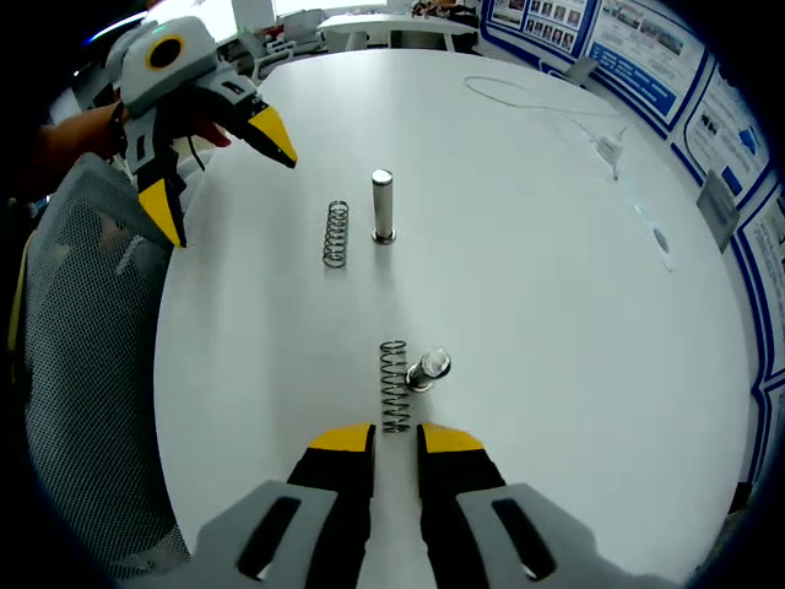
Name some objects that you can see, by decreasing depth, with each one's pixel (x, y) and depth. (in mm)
- metal spring: [336, 233]; 181 mm
- metal spring: [394, 390]; 143 mm
- silver metal pin: [382, 179]; 128 mm
- silver metal pin: [436, 363]; 94 mm

